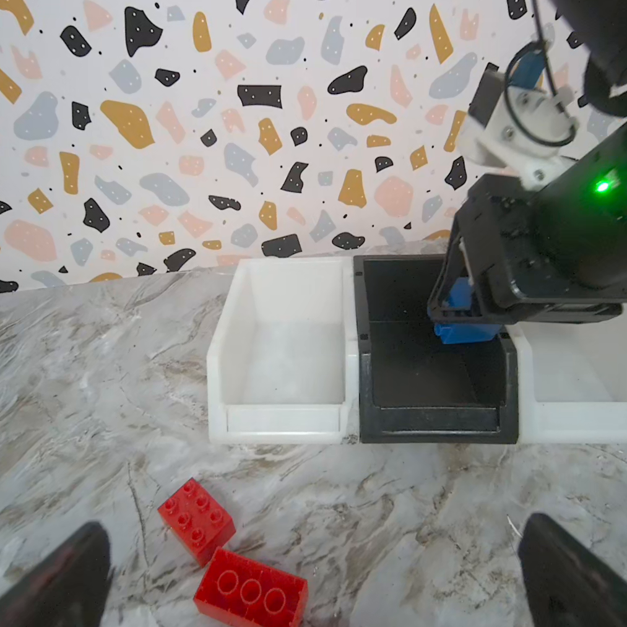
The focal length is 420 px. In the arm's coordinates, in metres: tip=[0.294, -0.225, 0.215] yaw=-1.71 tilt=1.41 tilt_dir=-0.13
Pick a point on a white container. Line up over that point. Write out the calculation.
White container: pixel (281, 358)
Going straight down, the gripper lands: below the picture
Gap right in the picture ≈ -0.035 m
Gap up in the picture ≈ 0.281 m
Picture right, in the arm's axes = (cos(yaw), sin(yaw)) = (cos(-1.71), sin(-1.71)) = (-0.139, -0.990)
Picture up, in the arm's axes = (-sin(yaw), cos(yaw)) = (0.990, -0.139)
Move = gap right × picture right + gap up × picture up = -0.035 × (-0.139, -0.990) + 0.281 × (0.990, -0.139) = (0.283, -0.004) m
New position = tip + move = (0.294, -0.225) + (0.283, -0.004) = (0.577, -0.229) m
Distance to move = √(0.283² + (-0.004)²) = 0.283 m
Lined up before moving (within 0.02 m)? 0.283 ≥ 0.02, so no
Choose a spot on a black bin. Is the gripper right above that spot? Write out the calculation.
Black bin: pixel (434, 391)
Going straight down, the gripper lands: below the picture
Gap right in the picture ≈ 0.111 m
Gap up in the picture ≈ 0.228 m
Picture right, in the arm's axes = (cos(yaw), sin(yaw)) = (cos(-1.71), sin(-1.71)) = (-0.139, -0.990)
Picture up, in the arm's axes = (-sin(yaw), cos(yaw)) = (0.990, -0.139)
Move = gap right × picture right + gap up × picture up = 0.111 × (-0.139, -0.990) + 0.228 × (0.990, -0.139) = (0.210, -0.142) m
New position = tip + move = (0.294, -0.225) + (0.210, -0.142) = (0.504, -0.367) m
Distance to move = √(0.210² + (-0.142)²) = 0.254 m
Lined up (within 0.02 m)? 0.254 ≥ 0.02, so no
